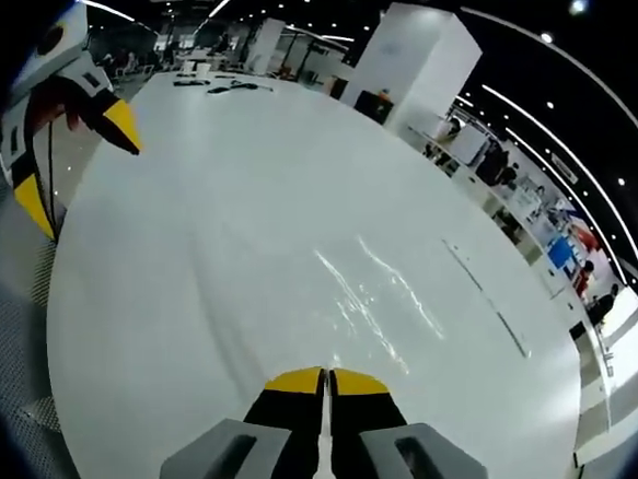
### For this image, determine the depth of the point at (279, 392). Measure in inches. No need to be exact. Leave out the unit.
3

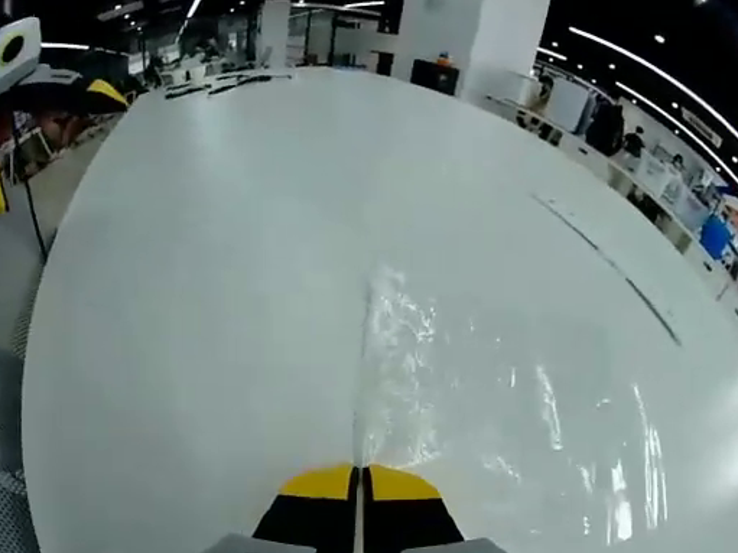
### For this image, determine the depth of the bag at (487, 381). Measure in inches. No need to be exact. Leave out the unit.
6

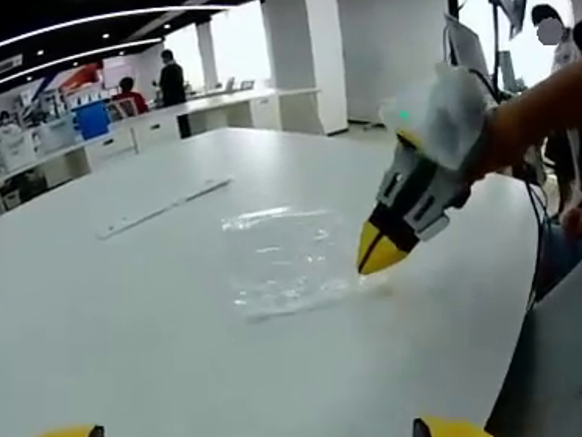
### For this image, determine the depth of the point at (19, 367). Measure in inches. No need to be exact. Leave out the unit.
9

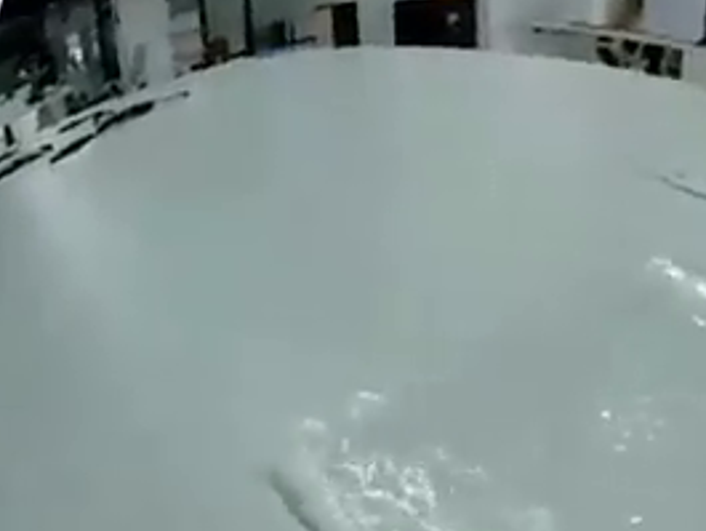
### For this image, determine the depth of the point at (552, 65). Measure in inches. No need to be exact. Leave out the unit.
40

